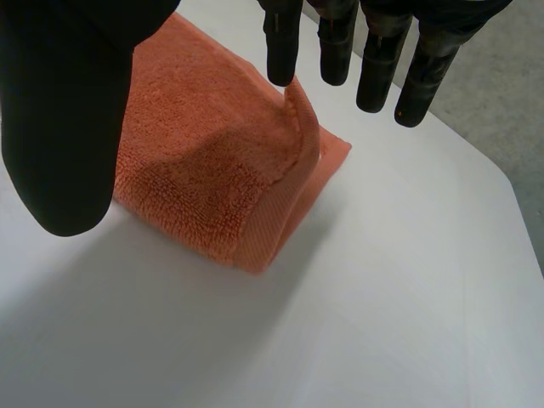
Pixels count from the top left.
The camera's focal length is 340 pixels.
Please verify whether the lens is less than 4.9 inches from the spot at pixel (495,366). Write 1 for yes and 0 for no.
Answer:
0
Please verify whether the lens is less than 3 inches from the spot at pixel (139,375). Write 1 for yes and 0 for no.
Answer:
0
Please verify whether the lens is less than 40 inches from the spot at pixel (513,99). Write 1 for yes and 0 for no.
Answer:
1
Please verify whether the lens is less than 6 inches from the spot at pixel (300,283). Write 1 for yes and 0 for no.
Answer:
0
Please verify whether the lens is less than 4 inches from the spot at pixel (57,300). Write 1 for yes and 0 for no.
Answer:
0
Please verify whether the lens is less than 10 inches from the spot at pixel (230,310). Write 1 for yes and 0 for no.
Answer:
1
